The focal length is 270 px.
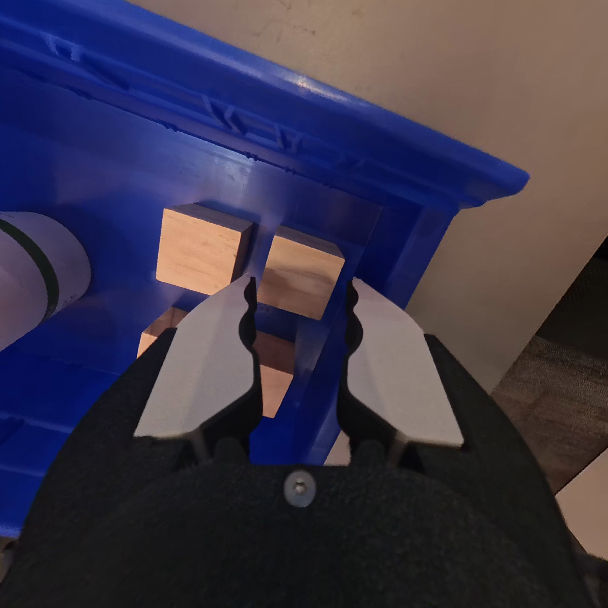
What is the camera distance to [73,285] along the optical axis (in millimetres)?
168

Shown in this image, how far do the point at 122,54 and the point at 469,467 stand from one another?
0.134 m

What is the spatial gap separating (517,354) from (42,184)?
34.6 centimetres

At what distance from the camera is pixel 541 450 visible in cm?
132.0

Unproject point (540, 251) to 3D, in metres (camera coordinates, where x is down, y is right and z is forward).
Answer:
(-0.036, 0.157, 0.182)

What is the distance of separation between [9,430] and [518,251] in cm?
33.9

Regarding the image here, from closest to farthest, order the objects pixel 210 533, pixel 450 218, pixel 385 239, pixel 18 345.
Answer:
pixel 210 533 < pixel 450 218 < pixel 385 239 < pixel 18 345

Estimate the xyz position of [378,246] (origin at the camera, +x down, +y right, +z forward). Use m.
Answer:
(-0.035, 0.044, 0.162)

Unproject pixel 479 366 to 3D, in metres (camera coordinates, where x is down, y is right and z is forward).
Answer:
(0.050, 0.140, 0.218)

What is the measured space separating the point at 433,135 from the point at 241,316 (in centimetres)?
7.8

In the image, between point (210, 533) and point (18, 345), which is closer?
point (210, 533)

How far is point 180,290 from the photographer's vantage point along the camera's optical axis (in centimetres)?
19.0

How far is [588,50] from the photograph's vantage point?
5.52 inches

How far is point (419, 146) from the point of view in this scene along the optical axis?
7.0cm

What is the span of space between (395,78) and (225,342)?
163 mm

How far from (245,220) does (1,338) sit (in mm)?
133

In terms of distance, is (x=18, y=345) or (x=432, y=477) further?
(x=18, y=345)

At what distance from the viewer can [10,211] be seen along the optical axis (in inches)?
6.64

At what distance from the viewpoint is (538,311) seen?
0.653 ft

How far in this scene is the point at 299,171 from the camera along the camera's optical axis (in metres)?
0.153

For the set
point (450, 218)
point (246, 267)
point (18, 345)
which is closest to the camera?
point (450, 218)

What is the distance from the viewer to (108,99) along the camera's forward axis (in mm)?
138

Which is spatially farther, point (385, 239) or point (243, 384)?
point (385, 239)
